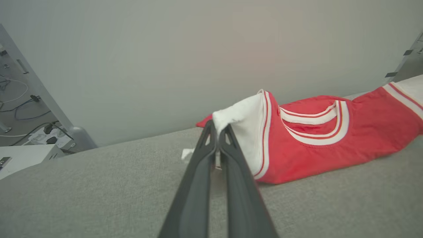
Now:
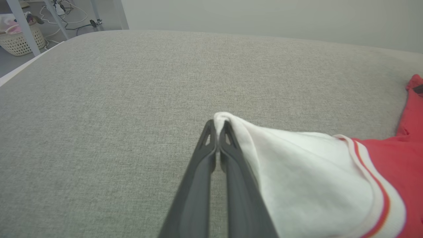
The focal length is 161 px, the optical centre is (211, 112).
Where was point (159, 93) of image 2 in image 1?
out of view
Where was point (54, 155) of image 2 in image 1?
out of view
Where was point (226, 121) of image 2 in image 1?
moved
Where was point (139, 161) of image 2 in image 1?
out of view
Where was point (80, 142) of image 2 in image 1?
out of view
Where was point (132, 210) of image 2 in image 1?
out of view
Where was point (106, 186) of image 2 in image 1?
out of view
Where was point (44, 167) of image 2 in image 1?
out of view
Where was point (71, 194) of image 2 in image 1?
out of view
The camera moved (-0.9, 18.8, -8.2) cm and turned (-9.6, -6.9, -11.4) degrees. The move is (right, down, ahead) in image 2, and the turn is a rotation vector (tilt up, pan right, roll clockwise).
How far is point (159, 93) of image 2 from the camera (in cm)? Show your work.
Same point in image 1: out of view, so can't triangulate
Depth ~ 20.2 cm
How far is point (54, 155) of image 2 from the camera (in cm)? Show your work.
Same point in image 1: out of view, so can't triangulate
Depth ~ 14.6 cm
